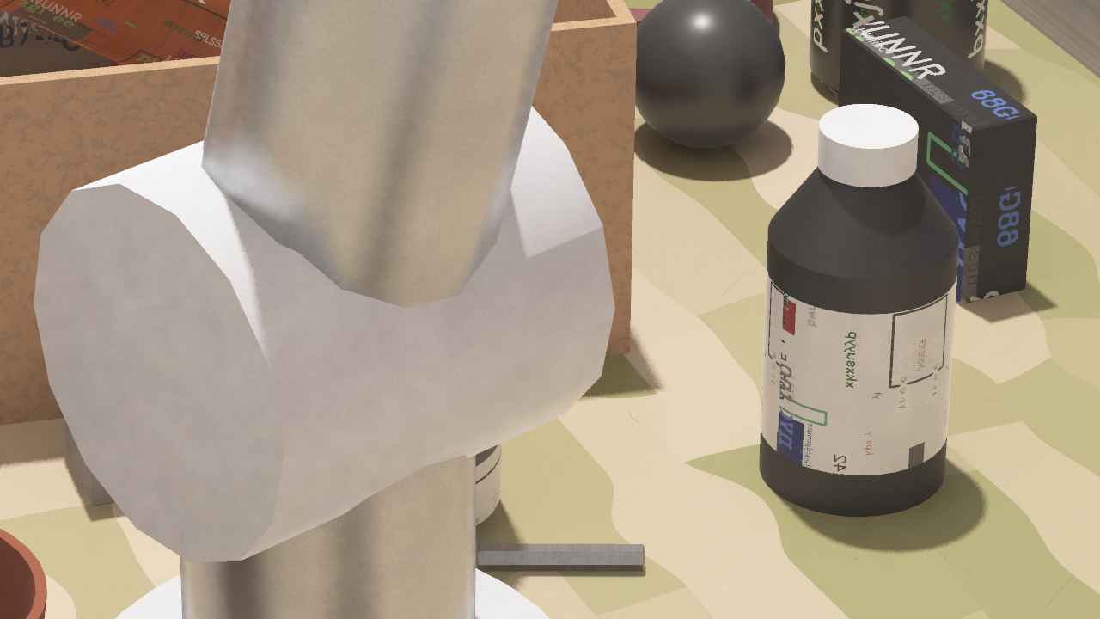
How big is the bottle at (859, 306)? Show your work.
True span ≈ 12.8 cm
Opposite edges: (850, 516), (869, 104)
Span in the image = √((869 − 850)² + (516 − 104)²) = 412 px
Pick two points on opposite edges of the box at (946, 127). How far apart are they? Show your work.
True span ≈ 9.9 cm
Opposite edges: (882, 22), (1027, 259)
Span in the image = √((1027 − 882)² + (259 − 22)²) = 278 px
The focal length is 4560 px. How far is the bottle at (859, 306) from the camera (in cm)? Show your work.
Depth = focal length × true span ÷ span in the image = 4560 × 12.8 ÷ 412 = 141.7 cm
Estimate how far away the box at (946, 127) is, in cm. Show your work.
Depth = focal length × true span ÷ span in the image = 4560 × 9.9 ÷ 278 = 162.4 cm
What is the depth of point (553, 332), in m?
1.200
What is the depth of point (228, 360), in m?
1.152
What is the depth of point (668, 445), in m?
1.445
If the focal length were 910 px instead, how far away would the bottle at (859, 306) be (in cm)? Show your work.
Depth = focal length × true span ÷ span in the image = 910 × 12.8 ÷ 412 = 28.3 cm
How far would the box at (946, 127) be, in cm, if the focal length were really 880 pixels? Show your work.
Depth = focal length × true span ÷ span in the image = 880 × 9.9 ÷ 278 = 31.3 cm
